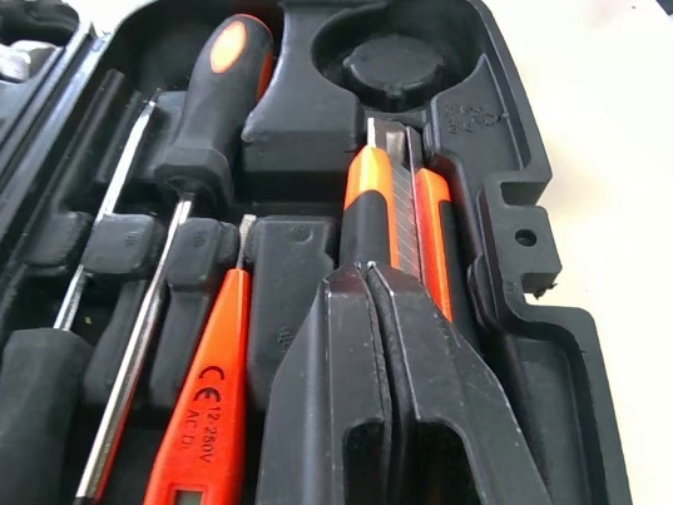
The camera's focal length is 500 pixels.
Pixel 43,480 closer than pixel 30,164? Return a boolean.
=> true
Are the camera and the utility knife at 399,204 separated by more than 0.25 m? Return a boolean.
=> false
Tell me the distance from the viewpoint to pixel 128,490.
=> 0.099 m
